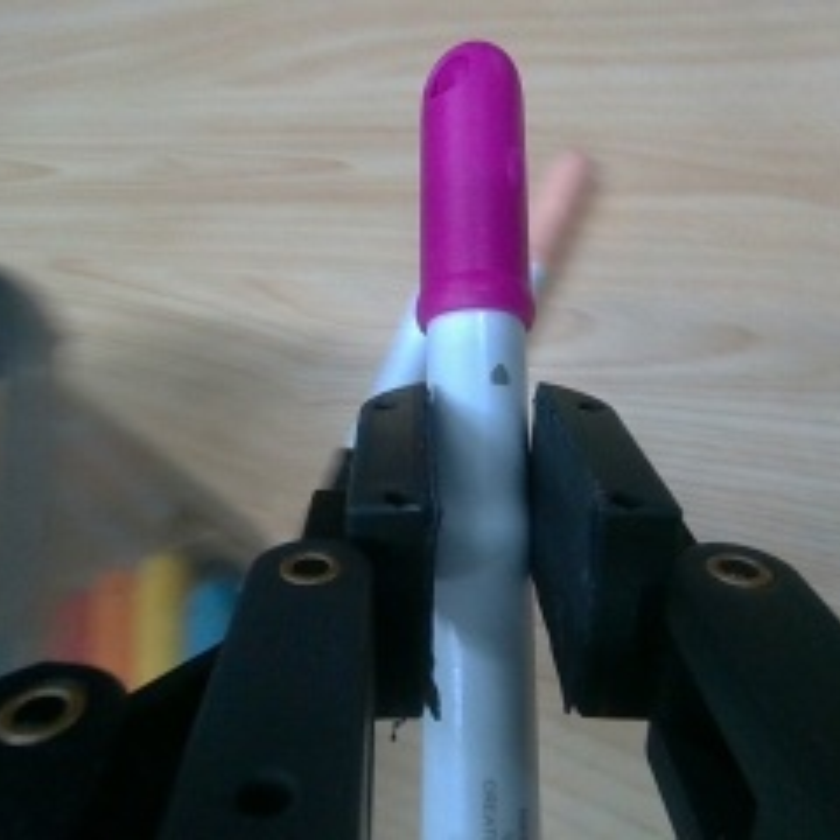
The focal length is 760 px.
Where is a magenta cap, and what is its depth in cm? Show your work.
Pixel: (470, 194)
Endpoints: (421, 185), (523, 185)
Size in pixels = 523 − 421 = 102 px
True size ≈ 1.5 cm
Distance from the camera = focal length × true size / size in pixels = 760 × 1.5 / 102 = 11.2 cm
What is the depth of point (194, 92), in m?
0.371
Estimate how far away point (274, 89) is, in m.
0.350
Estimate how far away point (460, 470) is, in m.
0.096
